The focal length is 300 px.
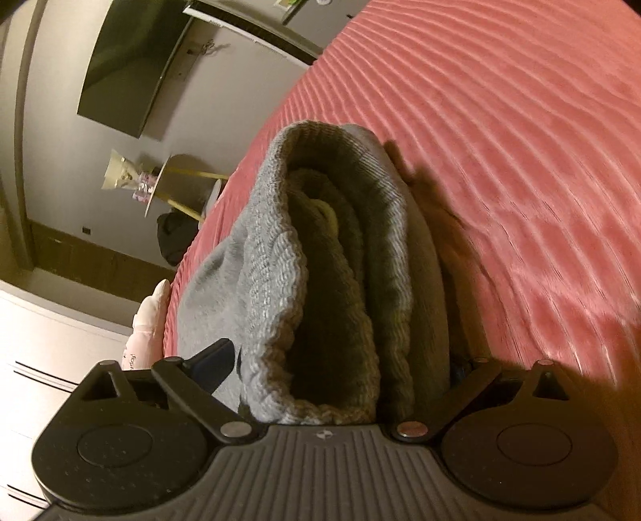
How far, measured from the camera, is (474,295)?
0.13m

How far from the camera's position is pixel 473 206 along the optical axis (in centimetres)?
13.7

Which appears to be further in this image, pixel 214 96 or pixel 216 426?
pixel 214 96

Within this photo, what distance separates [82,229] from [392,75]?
10.757 feet

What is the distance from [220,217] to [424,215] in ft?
1.66

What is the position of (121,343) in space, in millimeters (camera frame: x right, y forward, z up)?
(-1389, 1621, -469)

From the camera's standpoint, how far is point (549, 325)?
0.09 metres

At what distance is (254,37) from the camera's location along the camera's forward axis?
1.16m

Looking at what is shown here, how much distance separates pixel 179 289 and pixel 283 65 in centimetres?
156.8

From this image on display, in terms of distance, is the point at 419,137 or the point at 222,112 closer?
the point at 419,137

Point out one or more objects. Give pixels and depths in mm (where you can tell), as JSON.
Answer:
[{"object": "pale drawstring", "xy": [327, 211]}, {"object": "bedspread", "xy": [521, 160], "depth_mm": 117}, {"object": "ribbed waistband", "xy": [281, 281]}]

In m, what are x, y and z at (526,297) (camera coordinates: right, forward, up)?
(0.082, 0.106, -0.010)

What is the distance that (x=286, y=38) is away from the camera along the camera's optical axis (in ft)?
3.96

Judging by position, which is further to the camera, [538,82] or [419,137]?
[419,137]

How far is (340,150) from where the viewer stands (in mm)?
124

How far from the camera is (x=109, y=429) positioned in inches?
1.81

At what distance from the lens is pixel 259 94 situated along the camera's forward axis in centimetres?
170.4

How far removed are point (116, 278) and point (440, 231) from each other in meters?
3.63
